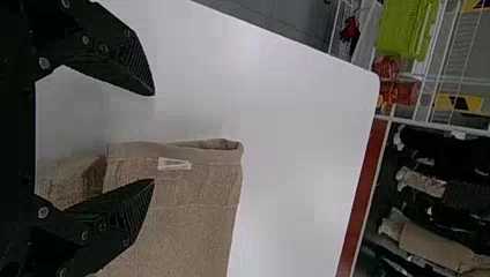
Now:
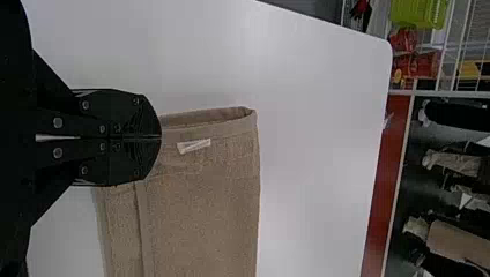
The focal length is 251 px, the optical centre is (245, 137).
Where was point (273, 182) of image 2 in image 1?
[253, 210]
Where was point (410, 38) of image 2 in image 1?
[394, 66]
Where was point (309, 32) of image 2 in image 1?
[303, 61]
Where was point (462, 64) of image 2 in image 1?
[438, 96]
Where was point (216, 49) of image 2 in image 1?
[208, 72]
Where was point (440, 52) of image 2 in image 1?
[420, 83]
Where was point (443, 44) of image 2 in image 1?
[423, 75]
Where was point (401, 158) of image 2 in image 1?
[375, 178]
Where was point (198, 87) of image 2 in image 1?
[184, 111]
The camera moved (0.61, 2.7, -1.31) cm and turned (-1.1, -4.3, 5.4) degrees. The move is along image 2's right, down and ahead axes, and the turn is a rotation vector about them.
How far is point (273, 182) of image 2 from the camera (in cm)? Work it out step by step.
Same point in image 1: (253, 210)
Lens distortion: small
Corrected for the turn = (253, 210) rotated by (1.1, 4.3, -5.4) degrees = (278, 203)
Parallax in y = 203 - 182 = 21 px
Pixels from centre = 203 - 137 = 66 px
Depth = (focal length × move down - pixels from centre × move ahead) / parallax = (251 × 2.7 - 66 × (-1.31)) / 21 = (677.7 - (-86.46)) / 21 = 764.16 / 21 = 36.4 cm
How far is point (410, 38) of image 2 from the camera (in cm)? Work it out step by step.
Same point in image 1: (394, 66)
Lens distortion: small
Corrected for the turn = (394, 66) rotated by (1.1, 4.3, -5.4) degrees = (414, 42)
Parallax in x = 414 - 410 = 4 px, too small to triangulate
Depth by eye ≈ 129.3 cm
